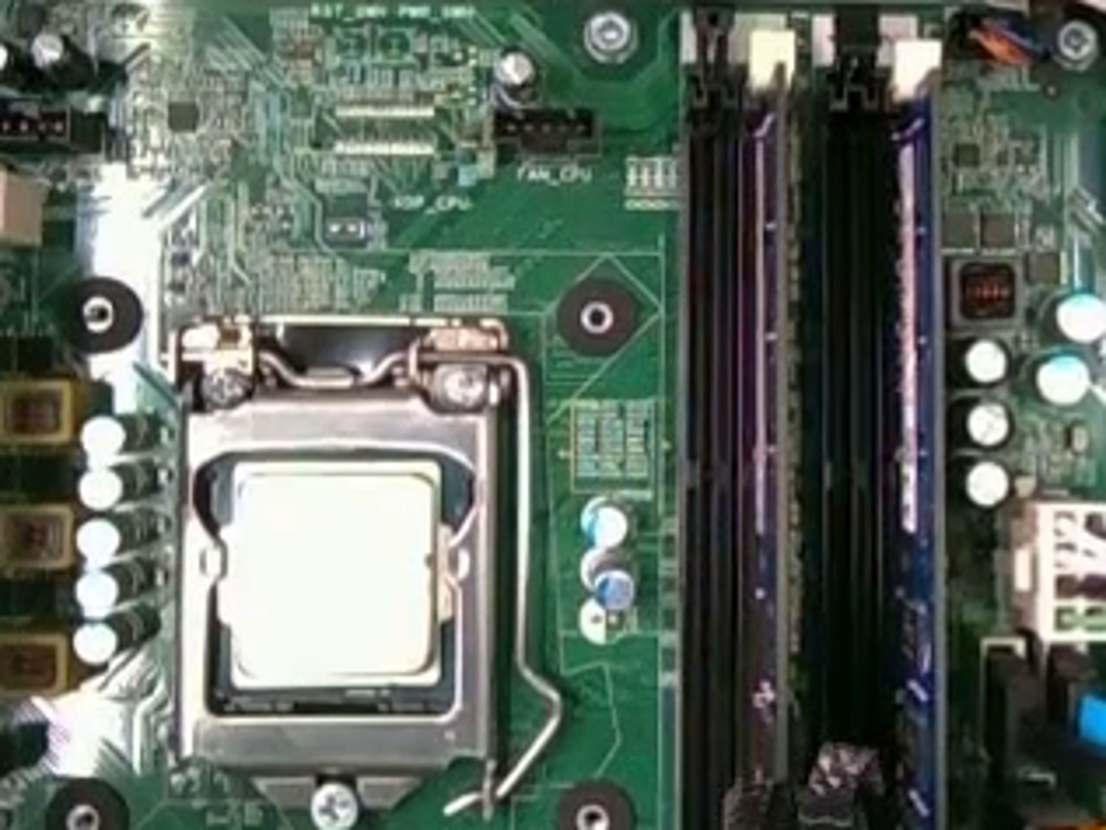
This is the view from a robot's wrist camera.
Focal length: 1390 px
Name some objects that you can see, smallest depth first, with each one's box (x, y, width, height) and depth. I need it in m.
silver capacitor: [74, 606, 87, 63]; 0.198 m
silver capacitor: [74, 560, 87, 60]; 0.199 m
silver capacitor: [77, 508, 91, 59]; 0.200 m
silver capacitor: [77, 462, 87, 53]; 0.200 m
silver capacitor: [80, 413, 84, 53]; 0.200 m
silver capacitor: [962, 459, 53, 52]; 0.200 m
silver capacitor: [956, 399, 59, 53]; 0.201 m

